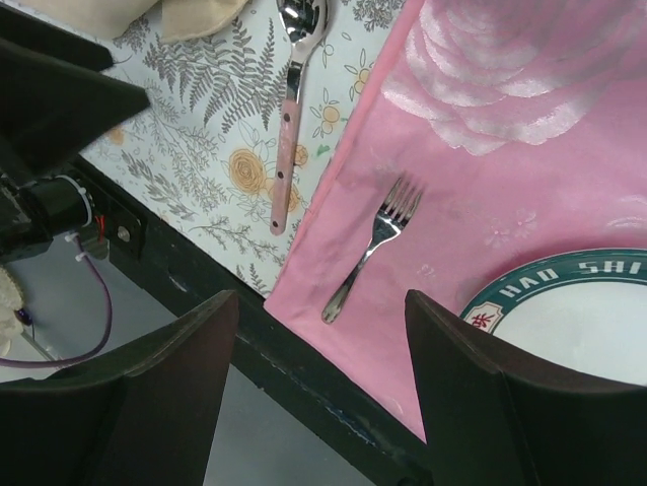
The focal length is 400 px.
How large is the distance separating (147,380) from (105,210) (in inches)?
18.18

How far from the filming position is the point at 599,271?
22.4cm

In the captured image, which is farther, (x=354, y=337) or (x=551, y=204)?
(x=354, y=337)

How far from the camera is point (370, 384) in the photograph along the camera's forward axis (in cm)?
35.6

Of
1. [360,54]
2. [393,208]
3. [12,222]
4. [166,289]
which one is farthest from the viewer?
[166,289]

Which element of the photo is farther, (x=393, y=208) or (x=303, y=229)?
(x=303, y=229)

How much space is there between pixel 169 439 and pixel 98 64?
272 millimetres

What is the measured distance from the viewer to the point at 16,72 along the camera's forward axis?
184 mm

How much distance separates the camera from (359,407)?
15.67 inches

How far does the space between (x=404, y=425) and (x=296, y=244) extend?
0.21m

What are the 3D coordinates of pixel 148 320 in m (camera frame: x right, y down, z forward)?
(-0.239, 0.105, 0.540)

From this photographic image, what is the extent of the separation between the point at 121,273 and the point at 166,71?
0.963 ft

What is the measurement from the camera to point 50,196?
43.5cm

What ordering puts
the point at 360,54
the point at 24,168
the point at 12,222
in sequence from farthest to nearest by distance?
the point at 12,222 > the point at 360,54 > the point at 24,168

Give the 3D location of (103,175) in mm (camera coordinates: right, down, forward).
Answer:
(-253, -78, 457)

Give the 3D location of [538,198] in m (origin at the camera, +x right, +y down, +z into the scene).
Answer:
(0.125, -0.026, 0.230)

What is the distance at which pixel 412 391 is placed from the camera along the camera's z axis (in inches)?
13.39

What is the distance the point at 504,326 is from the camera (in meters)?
0.27

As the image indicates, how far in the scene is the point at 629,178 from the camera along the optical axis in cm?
20.7

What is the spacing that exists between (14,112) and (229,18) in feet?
0.54

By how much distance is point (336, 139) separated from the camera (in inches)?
11.42

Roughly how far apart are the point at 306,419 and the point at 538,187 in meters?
0.35

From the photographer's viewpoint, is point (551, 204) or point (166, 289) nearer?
point (551, 204)
